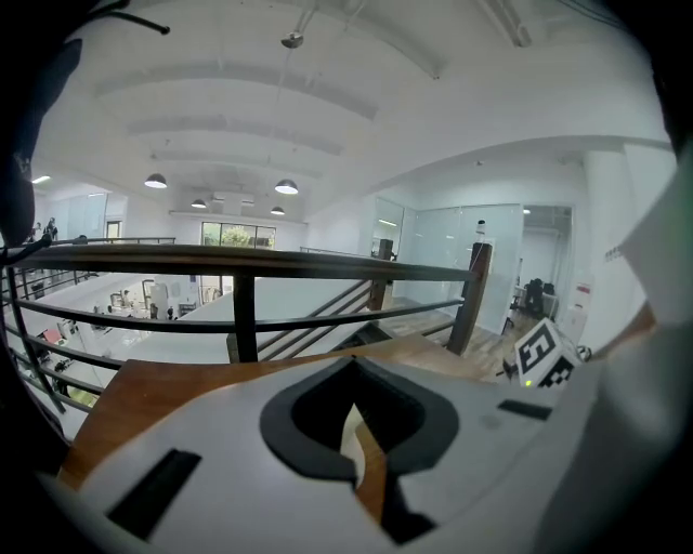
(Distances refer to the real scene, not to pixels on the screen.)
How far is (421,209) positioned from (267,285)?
13.022ft

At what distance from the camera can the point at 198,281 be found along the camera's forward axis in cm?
388.7

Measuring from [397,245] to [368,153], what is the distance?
88.22 inches

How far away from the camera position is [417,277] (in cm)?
72.6

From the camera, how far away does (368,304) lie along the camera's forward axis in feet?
8.272

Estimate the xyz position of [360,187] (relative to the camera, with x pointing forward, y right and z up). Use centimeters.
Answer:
(279.7, 20.9, 163.9)

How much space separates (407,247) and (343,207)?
190.9cm

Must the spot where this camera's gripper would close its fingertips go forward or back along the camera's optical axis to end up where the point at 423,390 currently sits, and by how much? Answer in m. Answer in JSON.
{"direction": "back", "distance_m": 0.051}

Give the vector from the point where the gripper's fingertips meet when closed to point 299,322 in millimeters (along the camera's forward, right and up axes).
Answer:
(421, -175, -106)

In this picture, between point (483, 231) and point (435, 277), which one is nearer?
point (435, 277)

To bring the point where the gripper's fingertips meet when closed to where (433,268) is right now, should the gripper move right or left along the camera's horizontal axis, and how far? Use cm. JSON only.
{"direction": "right", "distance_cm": 42.4}

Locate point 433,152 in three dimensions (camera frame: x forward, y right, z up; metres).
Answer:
(1.489, 0.978, 1.435)

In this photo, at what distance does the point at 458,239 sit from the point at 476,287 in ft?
7.935

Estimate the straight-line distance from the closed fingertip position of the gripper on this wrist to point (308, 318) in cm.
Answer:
48.5

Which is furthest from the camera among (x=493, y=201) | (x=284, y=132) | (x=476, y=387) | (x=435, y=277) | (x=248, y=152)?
(x=248, y=152)

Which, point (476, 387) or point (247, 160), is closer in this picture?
point (476, 387)

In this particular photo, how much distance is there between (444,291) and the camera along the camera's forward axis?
3.275 metres

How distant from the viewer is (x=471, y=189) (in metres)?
2.649

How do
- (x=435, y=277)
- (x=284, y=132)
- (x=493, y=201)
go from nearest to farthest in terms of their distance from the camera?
(x=435, y=277), (x=493, y=201), (x=284, y=132)

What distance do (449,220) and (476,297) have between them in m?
2.725

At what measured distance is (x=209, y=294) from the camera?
159.13 inches

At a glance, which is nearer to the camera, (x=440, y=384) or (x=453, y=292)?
(x=440, y=384)

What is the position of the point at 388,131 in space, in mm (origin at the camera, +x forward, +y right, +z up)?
(2082, 635, 2338)

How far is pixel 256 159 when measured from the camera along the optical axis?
3417 millimetres

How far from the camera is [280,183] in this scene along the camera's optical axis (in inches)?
122.50

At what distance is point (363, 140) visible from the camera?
2.649m

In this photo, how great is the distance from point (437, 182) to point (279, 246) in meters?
5.033
